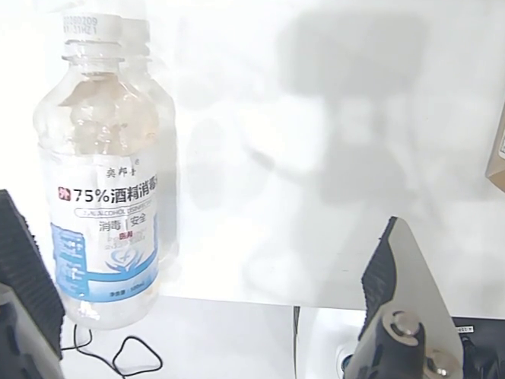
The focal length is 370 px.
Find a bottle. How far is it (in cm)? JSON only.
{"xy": [95, 125], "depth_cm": 18.1}
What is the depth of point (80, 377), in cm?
130.6
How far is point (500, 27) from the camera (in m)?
0.170
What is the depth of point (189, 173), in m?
0.237
